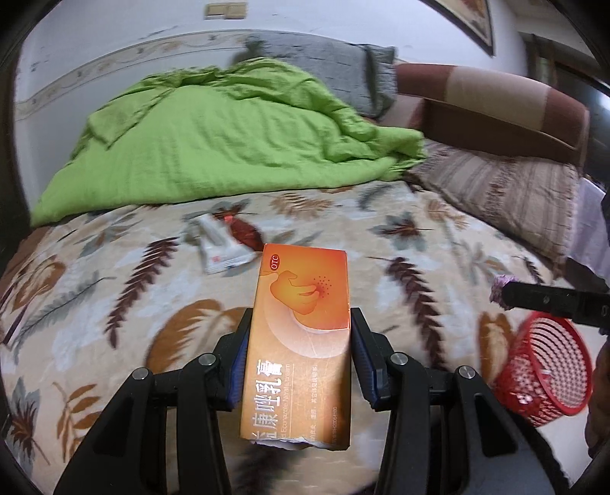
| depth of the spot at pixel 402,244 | 0.387 meters |
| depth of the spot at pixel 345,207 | 0.503 meters |
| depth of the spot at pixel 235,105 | 0.612 meters |
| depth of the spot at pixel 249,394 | 0.078 meters |
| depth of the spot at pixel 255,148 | 0.583 meters |
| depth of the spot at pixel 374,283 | 0.299 meters |
